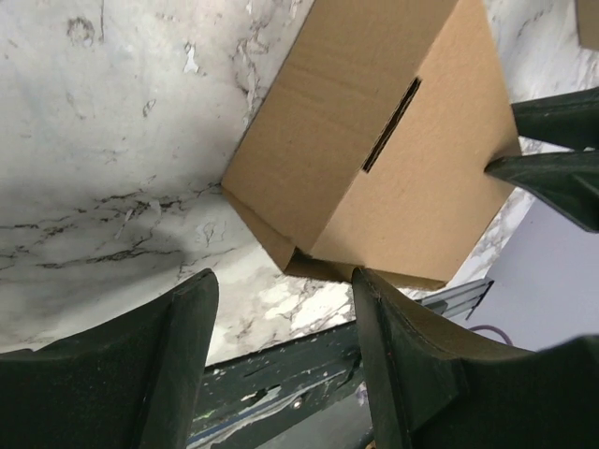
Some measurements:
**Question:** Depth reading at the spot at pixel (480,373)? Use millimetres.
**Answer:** From the lens, the spot at pixel (480,373) is about 45 mm away.

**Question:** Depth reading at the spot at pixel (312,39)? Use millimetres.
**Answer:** From the lens, the spot at pixel (312,39) is about 126 mm away.

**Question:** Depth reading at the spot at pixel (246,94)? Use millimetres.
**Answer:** From the lens, the spot at pixel (246,94) is about 130 mm away.

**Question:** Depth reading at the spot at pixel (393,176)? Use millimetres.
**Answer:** From the lens, the spot at pixel (393,176) is about 121 mm away.

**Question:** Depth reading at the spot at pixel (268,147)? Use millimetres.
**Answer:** From the lens, the spot at pixel (268,147) is about 129 mm away.

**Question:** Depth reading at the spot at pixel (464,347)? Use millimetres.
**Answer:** From the lens, the spot at pixel (464,347) is about 68 mm away.

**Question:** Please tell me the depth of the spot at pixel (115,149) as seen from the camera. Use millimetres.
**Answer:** From the viewpoint of this photo, the spot at pixel (115,149) is 110 mm away.

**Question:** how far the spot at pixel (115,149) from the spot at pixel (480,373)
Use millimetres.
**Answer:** Measured in 3D, the distance from the spot at pixel (115,149) to the spot at pixel (480,373) is 110 mm.

